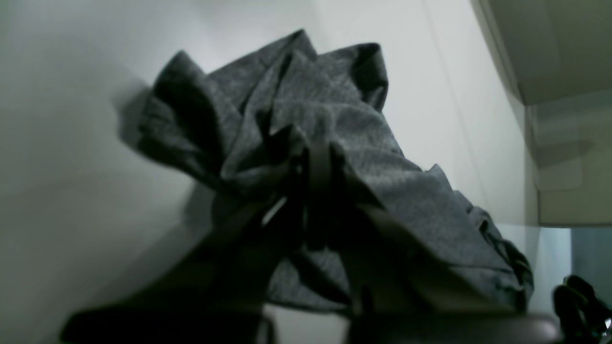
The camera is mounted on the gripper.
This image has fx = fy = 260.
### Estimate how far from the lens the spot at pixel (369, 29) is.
Estimated at 262 millimeters.

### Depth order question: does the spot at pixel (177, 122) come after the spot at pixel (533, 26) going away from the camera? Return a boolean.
false

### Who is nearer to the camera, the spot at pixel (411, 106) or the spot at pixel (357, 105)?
The spot at pixel (357, 105) is closer to the camera.

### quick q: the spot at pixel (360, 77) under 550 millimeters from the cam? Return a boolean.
true

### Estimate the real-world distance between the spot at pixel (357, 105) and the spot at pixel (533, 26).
approx 655 millimeters

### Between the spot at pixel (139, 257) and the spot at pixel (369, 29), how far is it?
Close to 271 millimeters.

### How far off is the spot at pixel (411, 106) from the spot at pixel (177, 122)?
Looks like 258 millimeters.

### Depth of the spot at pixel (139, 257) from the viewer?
Roughly 119 millimeters.

